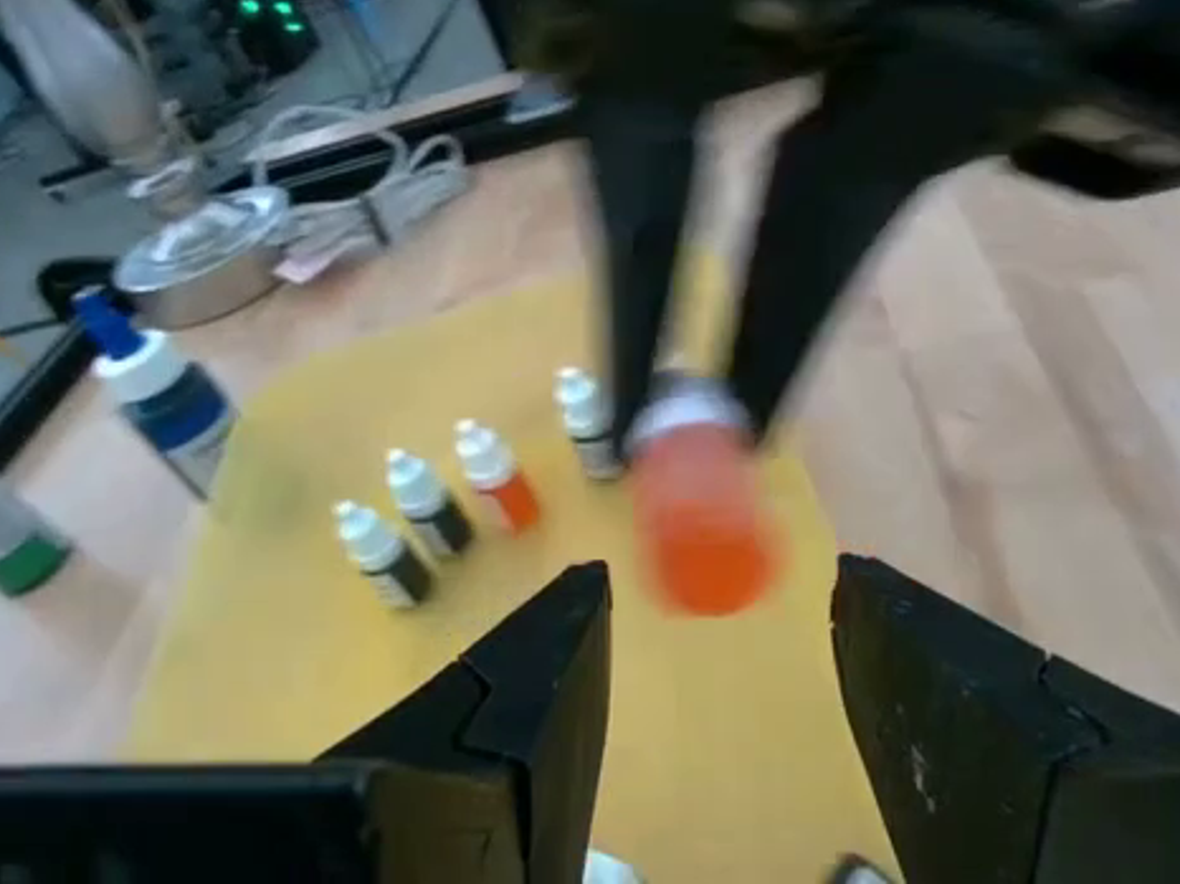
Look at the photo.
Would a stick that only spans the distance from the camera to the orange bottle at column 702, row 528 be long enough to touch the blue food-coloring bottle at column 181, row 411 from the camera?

No

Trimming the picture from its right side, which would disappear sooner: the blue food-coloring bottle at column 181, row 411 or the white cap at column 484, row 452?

The white cap

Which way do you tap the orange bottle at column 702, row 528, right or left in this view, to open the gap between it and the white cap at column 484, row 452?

Right

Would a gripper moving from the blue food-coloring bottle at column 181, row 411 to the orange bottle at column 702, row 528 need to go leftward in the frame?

No

